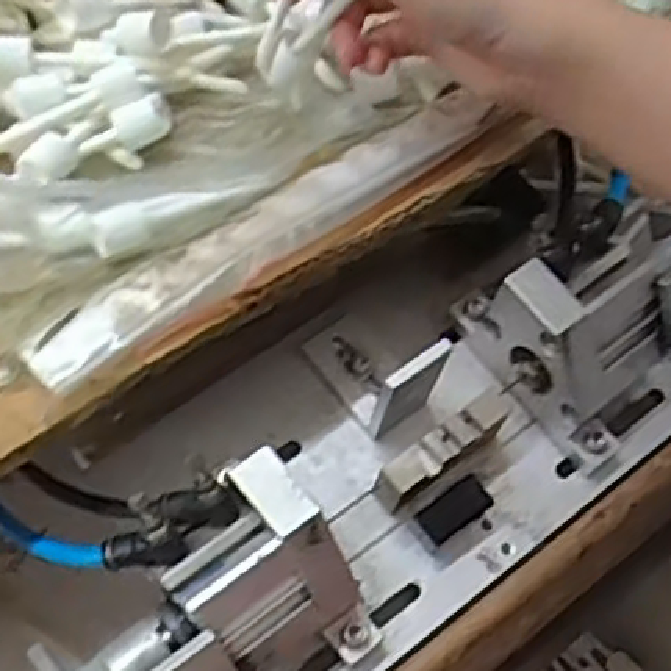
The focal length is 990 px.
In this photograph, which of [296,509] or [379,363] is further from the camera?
[379,363]

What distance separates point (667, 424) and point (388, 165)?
203 millimetres

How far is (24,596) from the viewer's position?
495mm

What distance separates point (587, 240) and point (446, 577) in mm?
174

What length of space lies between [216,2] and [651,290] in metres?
0.278

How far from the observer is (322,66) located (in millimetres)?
529

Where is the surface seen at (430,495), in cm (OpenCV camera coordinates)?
(4.7, 7.8, 47.3)

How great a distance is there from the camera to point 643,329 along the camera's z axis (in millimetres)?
477

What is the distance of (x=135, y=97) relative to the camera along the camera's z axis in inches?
18.95

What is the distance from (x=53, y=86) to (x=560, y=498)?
30.9cm

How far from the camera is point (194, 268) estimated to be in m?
0.419

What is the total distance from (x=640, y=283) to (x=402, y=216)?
119 mm

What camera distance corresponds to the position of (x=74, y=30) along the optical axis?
1.655 ft

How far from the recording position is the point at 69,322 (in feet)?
1.318

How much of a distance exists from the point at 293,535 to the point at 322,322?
0.147 meters

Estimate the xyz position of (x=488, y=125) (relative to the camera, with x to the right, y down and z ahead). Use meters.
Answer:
(0.070, -0.092, 0.465)

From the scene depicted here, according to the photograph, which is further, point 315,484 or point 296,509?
point 315,484

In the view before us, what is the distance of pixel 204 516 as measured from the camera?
40.2 centimetres

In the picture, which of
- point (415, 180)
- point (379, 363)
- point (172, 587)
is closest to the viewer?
point (172, 587)

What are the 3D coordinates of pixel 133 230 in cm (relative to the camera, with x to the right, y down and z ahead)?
(-8.5, -4.2, 43.0)

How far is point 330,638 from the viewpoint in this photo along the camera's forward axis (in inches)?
16.82

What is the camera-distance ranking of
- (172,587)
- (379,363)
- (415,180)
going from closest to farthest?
(172,587) → (415,180) → (379,363)

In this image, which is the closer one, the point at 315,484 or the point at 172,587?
the point at 172,587
